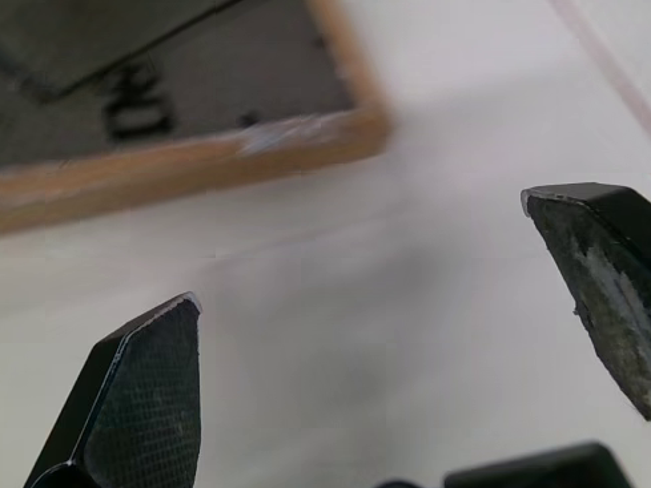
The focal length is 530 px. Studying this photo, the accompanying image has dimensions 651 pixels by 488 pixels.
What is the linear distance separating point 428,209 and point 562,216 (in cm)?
9.1

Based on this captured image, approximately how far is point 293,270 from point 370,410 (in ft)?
0.15

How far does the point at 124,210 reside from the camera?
0.480ft

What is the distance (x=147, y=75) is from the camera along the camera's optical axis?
0.15m

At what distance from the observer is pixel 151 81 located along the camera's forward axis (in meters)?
0.15

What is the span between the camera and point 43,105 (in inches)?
5.52

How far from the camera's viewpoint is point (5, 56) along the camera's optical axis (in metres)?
0.14

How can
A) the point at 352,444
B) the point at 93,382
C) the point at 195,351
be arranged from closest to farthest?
1. the point at 93,382
2. the point at 195,351
3. the point at 352,444

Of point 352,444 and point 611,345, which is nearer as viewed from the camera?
point 611,345

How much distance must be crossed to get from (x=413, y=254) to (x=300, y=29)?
8.5 cm

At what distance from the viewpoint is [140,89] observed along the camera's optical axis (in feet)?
0.49

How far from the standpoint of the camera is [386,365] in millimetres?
159

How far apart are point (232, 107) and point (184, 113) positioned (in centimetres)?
1.5

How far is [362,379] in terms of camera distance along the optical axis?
0.15 meters

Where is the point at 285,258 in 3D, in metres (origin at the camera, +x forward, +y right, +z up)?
(0.156, -0.012, -0.004)

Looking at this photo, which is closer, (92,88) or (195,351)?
(195,351)

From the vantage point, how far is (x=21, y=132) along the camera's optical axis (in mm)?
135

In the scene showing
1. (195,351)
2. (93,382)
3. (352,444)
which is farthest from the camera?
(352,444)

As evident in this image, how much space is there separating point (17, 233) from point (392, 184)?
11.5cm

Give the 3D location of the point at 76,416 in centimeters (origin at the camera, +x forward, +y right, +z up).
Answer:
(6.7, -3.3, -2.3)

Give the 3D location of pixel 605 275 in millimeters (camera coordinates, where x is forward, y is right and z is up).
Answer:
(81, 42, -5)

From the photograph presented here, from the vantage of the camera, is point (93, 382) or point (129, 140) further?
point (129, 140)

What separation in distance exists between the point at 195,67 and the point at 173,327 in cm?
9.5
